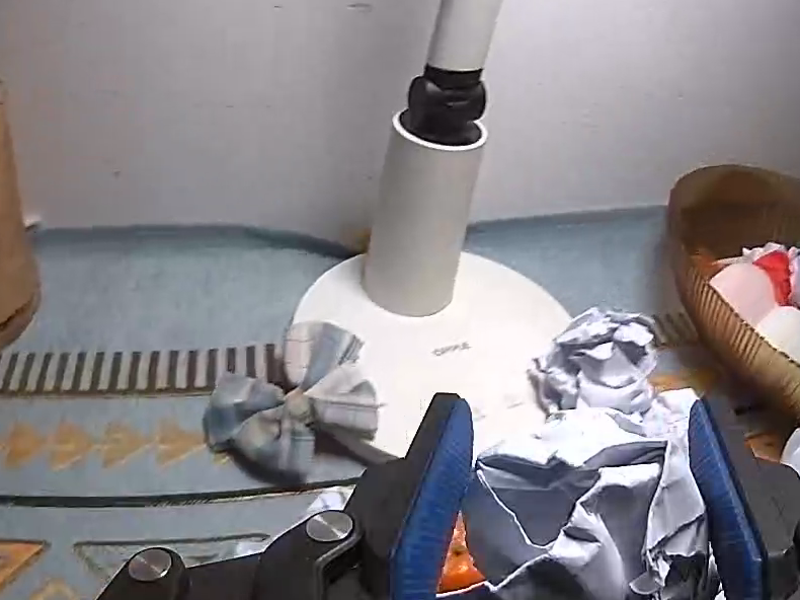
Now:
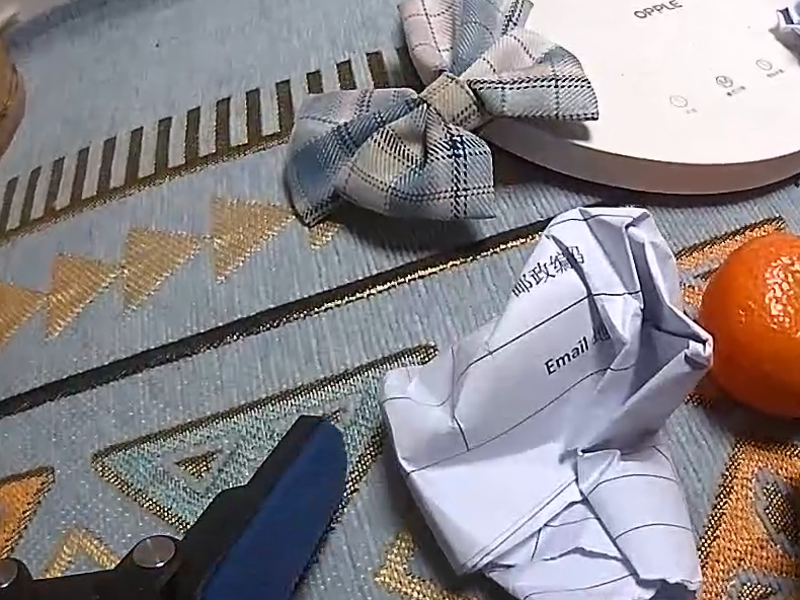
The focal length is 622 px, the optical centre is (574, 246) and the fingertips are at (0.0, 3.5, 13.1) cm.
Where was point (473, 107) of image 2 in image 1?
[309, 412]
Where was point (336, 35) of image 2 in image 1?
[251, 324]
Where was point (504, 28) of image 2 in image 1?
[340, 361]
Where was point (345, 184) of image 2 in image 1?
[236, 437]
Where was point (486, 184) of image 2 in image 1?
[309, 458]
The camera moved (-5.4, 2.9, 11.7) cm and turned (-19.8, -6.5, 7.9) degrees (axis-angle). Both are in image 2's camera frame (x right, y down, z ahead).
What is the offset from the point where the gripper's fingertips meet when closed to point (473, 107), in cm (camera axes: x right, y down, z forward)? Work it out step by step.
In image 1: (309, 412)
Lens distortion: too large to triangulate
Estimated depth ≈ 14.4 cm
Right of the camera = (x - centre x) × depth / focal length = (473 - 574) × 14.4 / 622 = -2.3 cm
Down from the camera = (y - centre y) × depth / focal length = (107 - 246) × 14.4 / 622 = -3.2 cm
From the fingertips = (right, down, depth) - fingertips = (-2.3, -3.2, 14.4) - (0.0, 3.5, 13.1) = (-2.3, -6.7, 1.3) cm
Between the fingers? no
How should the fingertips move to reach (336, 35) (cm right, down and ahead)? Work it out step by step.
In image 1: (251, 324)
Lens distortion: too large to triangulate
Estimated depth ≈ 19.5 cm
Right of the camera ≈ -8.2 cm
Down from the camera ≈ -7.3 cm
From the fingertips = (right, down, depth) - fingertips = (-8.2, -7.3, 19.5) - (0.0, 3.5, 13.1) = (-8.2, -10.8, 6.4) cm
Between the fingers? no
